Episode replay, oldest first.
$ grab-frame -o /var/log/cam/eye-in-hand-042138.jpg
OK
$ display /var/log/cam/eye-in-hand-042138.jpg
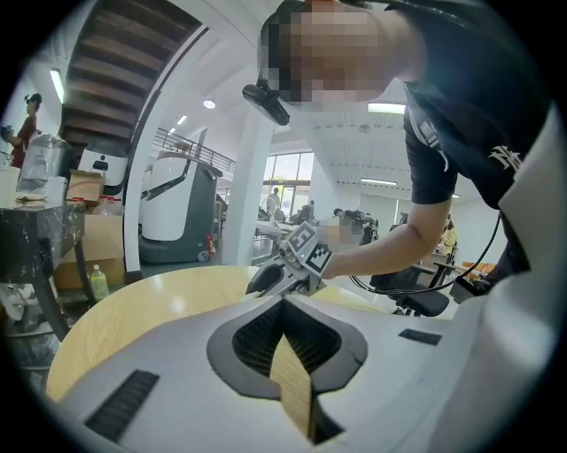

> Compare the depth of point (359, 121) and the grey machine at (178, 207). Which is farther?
Point (359, 121), it's more distant.
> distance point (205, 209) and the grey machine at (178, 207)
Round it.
Looks like 0.3 m.
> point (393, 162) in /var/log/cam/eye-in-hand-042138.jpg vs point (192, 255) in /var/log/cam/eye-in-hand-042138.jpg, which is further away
That would be point (393, 162) in /var/log/cam/eye-in-hand-042138.jpg.
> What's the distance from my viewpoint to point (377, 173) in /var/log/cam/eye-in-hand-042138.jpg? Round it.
3.7 m from the camera.
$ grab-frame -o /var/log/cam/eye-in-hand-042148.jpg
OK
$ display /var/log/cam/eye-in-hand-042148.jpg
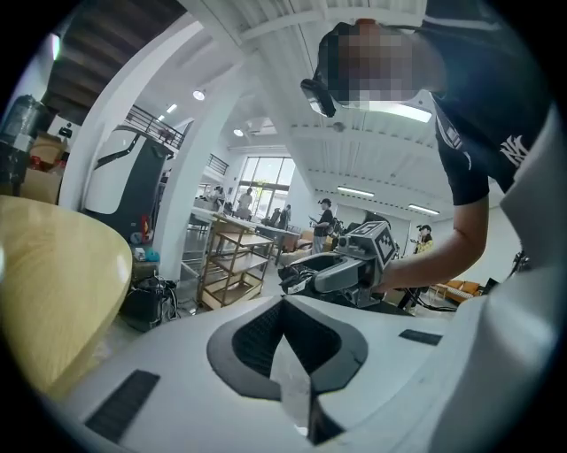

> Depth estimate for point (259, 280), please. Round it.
1.5 m from the camera.
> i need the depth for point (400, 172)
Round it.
2.6 m, roughly.
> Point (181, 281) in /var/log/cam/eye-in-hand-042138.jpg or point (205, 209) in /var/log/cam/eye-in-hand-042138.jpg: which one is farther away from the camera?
It's point (205, 209) in /var/log/cam/eye-in-hand-042138.jpg.
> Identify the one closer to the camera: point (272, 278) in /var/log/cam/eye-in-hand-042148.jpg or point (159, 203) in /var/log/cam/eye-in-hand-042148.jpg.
Going with point (159, 203) in /var/log/cam/eye-in-hand-042148.jpg.
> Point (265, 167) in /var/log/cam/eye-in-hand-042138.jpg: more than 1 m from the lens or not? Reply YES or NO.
YES
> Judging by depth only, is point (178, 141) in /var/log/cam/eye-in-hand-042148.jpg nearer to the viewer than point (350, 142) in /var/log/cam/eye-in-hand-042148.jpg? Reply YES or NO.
NO
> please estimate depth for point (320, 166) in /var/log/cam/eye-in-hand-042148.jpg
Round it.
I'd say 3.7 m.
